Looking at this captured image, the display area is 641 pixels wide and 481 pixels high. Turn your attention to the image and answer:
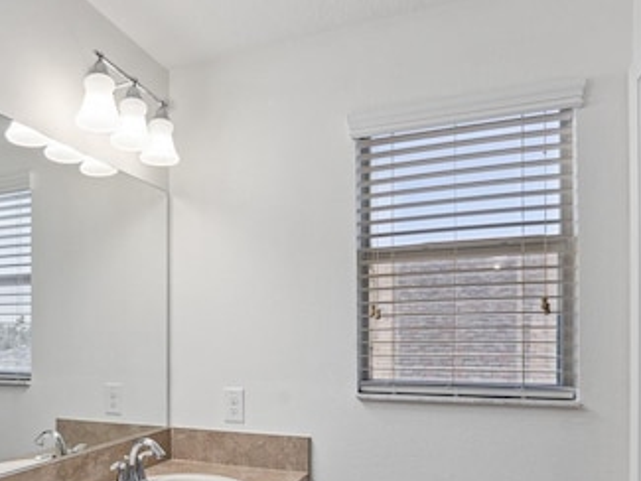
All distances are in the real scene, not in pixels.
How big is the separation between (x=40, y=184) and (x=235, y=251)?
735 millimetres

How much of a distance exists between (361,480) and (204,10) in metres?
1.61

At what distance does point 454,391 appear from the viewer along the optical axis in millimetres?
1973

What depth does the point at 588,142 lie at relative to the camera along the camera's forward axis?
77.3 inches

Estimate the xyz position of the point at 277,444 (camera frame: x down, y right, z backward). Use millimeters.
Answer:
(709, -153, -2067)

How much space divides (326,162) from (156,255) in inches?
27.3

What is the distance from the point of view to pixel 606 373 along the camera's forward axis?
1883mm

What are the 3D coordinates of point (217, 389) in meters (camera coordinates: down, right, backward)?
(0.54, -0.38, -2.16)

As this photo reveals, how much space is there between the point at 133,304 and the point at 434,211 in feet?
3.48

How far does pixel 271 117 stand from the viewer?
2234 millimetres

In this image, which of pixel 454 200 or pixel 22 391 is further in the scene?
pixel 454 200

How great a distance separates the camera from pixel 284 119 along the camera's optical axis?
2220 mm

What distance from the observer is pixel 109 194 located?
6.66 ft

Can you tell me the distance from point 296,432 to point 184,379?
465 millimetres

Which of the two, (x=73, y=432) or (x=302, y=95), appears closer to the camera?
(x=73, y=432)

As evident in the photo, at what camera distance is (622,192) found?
1922 millimetres

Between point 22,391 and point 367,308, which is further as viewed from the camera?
point 367,308

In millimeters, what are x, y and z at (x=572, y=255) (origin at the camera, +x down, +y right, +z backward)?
(57, 708, -1954)

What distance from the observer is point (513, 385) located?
194cm

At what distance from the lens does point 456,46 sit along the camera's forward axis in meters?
2.11

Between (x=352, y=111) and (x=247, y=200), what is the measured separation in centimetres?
46
